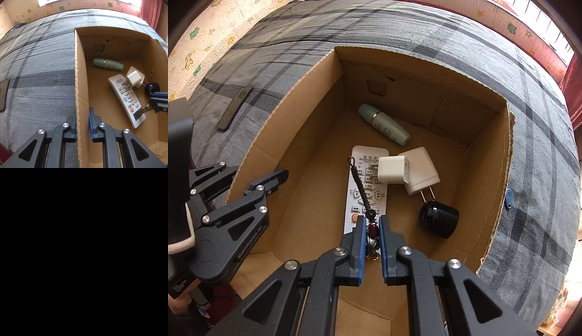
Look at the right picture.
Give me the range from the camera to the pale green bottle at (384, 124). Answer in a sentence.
From the lens, the pale green bottle at (384, 124) is about 20.9 centimetres away.
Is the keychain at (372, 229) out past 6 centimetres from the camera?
yes
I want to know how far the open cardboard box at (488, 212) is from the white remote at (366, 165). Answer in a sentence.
Measured in 3D, the distance from the open cardboard box at (488, 212) to the white remote at (366, 165) is 14.3 centimetres.
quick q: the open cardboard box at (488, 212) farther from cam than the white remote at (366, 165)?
no
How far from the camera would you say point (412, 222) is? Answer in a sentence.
The photo places point (412, 222) at a depth of 19.4 centimetres.
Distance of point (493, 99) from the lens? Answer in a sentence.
From the viewpoint of this photo, point (493, 99) is 11.7 centimetres away.
